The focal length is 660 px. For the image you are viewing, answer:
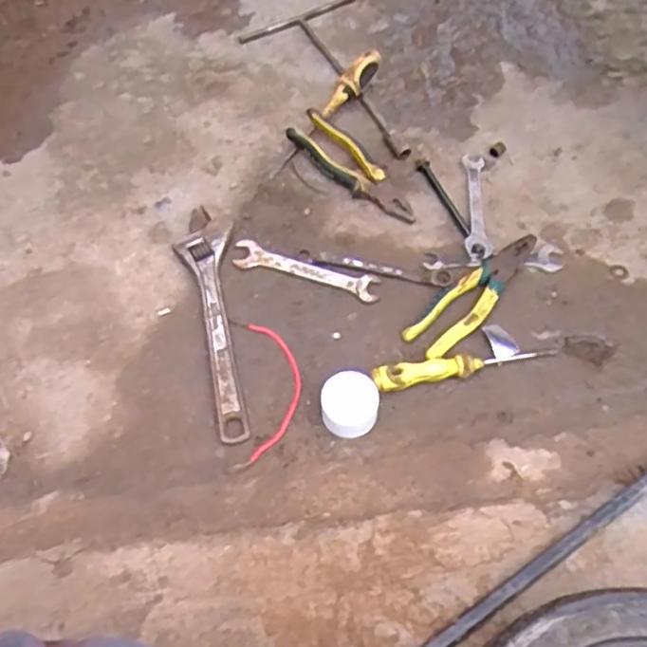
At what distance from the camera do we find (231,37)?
2.877 ft

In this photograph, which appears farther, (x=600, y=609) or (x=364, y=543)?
(x=364, y=543)

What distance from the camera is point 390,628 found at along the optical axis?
0.550 meters

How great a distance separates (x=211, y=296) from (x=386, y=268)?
20.1cm

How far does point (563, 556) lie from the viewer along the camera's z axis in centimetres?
57.8

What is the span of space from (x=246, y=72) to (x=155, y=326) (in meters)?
0.372

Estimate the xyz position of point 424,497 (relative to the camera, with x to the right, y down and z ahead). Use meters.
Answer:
(0.098, 0.169, 0.637)

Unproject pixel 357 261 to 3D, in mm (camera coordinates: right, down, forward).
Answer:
(38, -71, 750)

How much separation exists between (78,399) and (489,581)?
0.448 meters

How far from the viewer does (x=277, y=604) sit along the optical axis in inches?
22.41

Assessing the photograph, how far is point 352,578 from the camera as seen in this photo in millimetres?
584

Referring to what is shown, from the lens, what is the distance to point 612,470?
647mm

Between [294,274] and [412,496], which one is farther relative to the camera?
[294,274]

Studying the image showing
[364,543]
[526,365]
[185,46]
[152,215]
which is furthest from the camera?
[185,46]

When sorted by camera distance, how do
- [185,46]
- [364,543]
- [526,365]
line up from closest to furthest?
1. [364,543]
2. [526,365]
3. [185,46]

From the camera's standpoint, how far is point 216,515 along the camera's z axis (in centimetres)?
63.9

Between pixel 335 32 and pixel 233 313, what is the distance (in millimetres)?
428

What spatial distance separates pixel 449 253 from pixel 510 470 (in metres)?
0.253

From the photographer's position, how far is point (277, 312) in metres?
0.740

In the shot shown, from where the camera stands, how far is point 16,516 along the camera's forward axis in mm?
642

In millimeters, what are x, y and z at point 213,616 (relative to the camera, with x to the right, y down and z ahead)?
(-95, 253, 569)

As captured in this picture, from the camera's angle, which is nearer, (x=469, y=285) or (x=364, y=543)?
(x=364, y=543)

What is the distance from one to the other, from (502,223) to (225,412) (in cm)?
38.4
